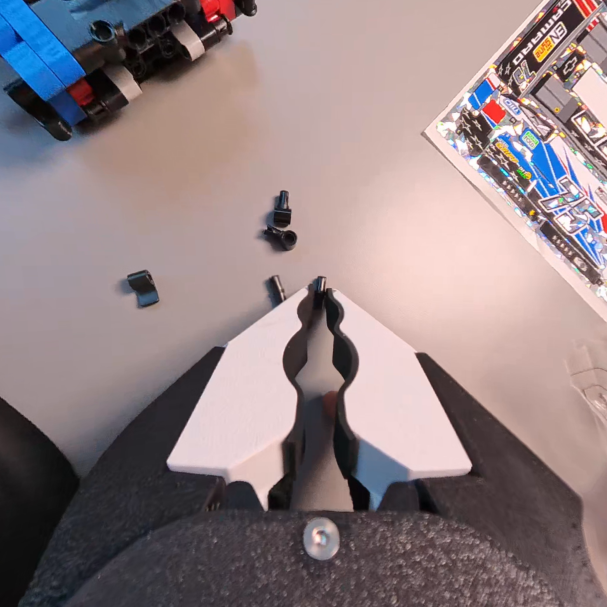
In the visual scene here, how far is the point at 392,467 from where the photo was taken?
62 mm

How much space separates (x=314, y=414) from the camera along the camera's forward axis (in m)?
0.149

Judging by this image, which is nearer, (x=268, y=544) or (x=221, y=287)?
(x=268, y=544)

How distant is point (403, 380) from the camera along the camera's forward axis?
0.082m

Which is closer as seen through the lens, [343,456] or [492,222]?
[343,456]

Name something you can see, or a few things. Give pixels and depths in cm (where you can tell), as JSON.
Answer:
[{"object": "black clip", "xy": [143, 282], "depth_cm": 14.2}, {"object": "foil sticker sheet", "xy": [596, 128], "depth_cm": 18.4}, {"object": "small black pin", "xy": [319, 285]}]

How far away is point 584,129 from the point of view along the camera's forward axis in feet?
0.601

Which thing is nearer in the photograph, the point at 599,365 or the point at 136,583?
the point at 136,583

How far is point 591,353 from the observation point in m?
0.170

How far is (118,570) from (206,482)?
1.8cm

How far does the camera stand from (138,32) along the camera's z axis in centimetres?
11.5

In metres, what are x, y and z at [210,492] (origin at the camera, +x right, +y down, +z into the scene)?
(-0.017, 0.036, 0.059)

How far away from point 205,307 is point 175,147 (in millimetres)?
77

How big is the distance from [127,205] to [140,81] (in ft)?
0.191

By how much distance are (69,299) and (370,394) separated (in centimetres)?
13.8

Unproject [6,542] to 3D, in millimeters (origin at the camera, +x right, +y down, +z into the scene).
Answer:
(-105, 86, 115)

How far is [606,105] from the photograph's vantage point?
186 mm

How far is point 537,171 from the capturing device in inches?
6.97
